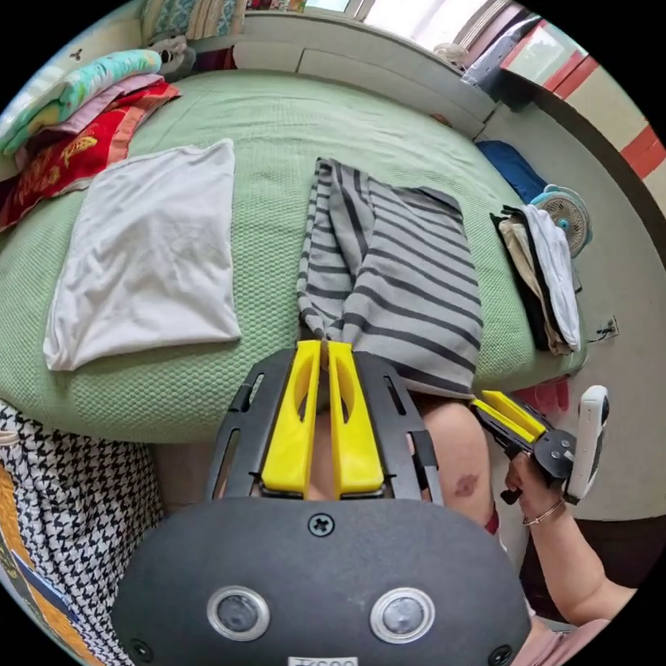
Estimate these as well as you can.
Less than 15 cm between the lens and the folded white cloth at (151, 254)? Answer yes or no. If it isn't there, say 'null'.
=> No
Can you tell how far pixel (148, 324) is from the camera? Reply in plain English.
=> Pixel (148, 324) sits 23.2 cm from the camera.
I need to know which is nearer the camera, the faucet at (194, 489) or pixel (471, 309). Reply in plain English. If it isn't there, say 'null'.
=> null
